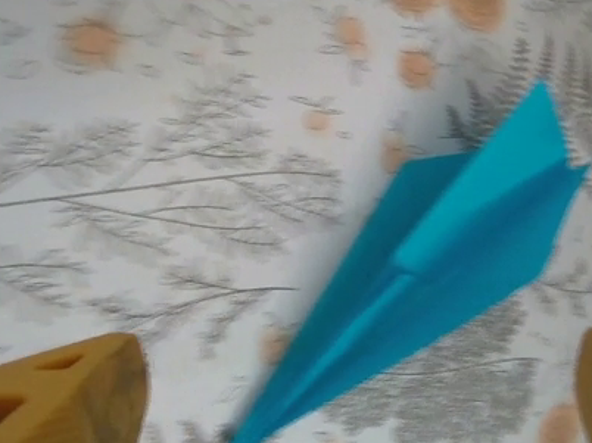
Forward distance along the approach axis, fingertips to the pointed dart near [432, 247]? 0.125 meters
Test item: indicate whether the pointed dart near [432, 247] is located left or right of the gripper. right
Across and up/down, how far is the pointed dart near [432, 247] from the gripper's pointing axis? 0.031 meters right, then 0.067 meters down
